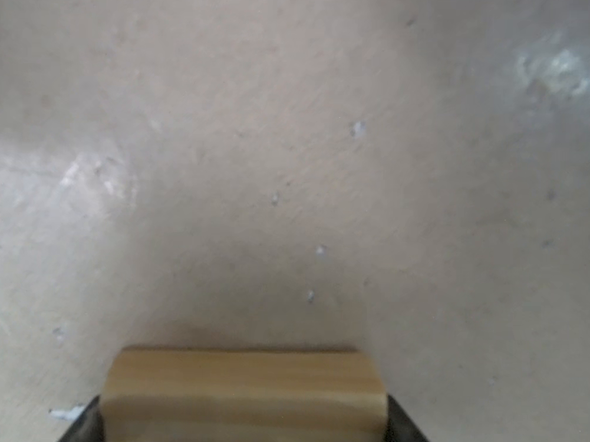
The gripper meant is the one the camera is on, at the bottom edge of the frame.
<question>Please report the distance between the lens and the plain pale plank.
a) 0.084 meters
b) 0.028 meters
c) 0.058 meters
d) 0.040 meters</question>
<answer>a</answer>
